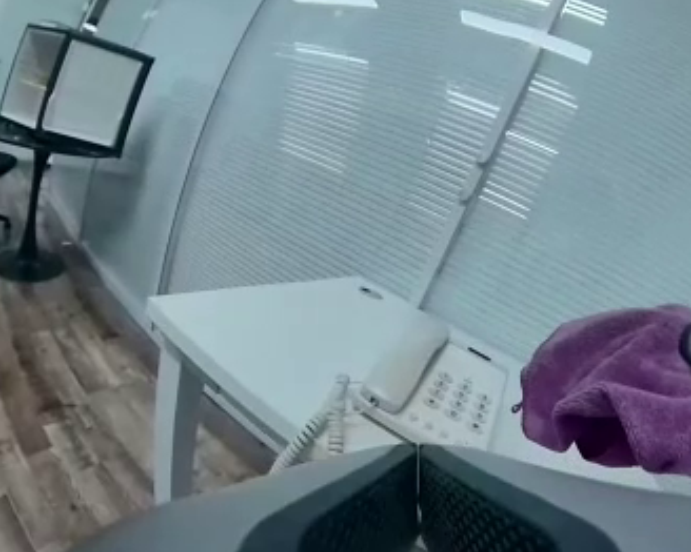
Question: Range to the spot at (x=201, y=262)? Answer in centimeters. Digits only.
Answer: 130.8

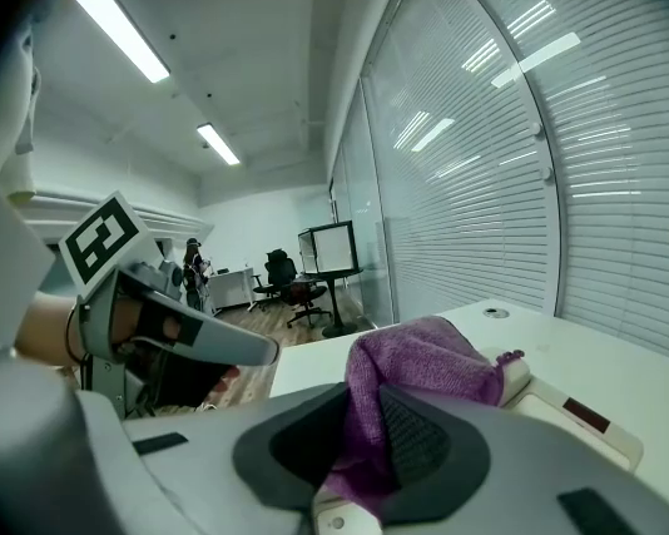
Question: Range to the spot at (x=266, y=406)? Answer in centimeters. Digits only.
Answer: 6.6

